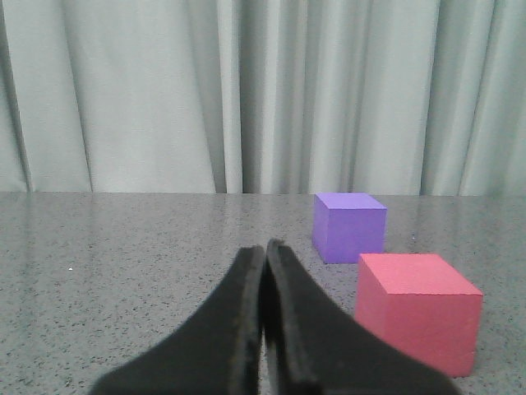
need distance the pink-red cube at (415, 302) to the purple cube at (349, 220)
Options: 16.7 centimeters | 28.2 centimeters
16.7 centimeters
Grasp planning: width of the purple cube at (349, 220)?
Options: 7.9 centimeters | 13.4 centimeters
7.9 centimeters
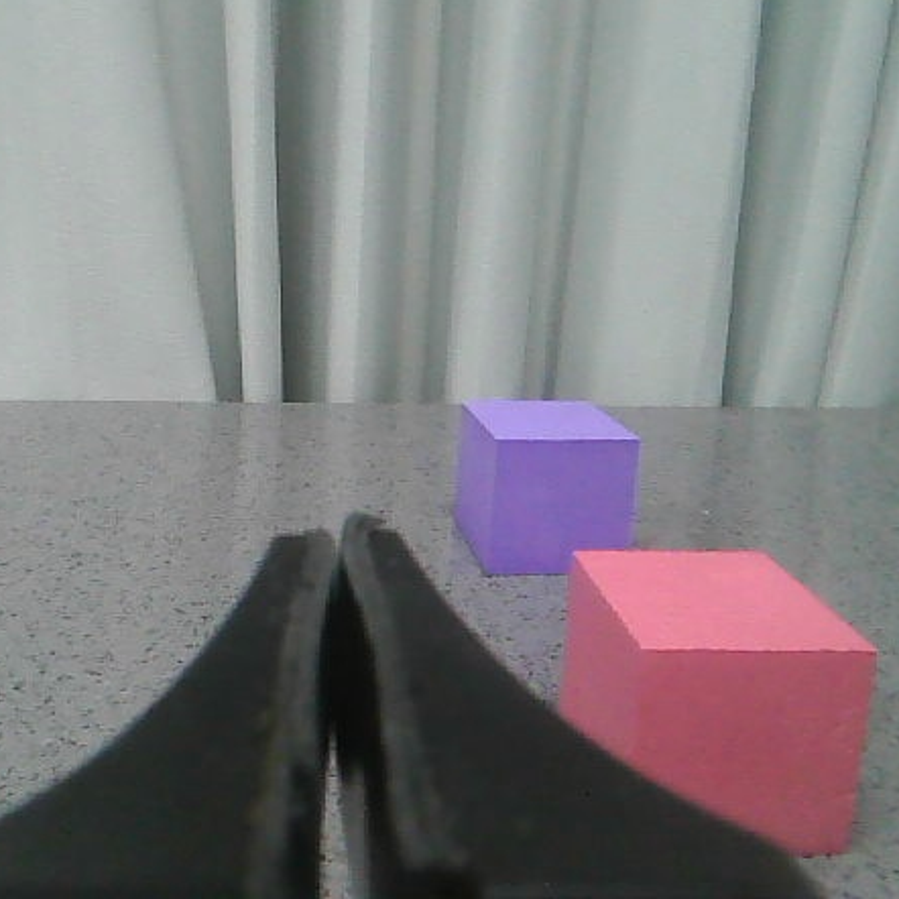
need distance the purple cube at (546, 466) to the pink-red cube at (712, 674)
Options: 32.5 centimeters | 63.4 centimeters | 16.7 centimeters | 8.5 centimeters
16.7 centimeters
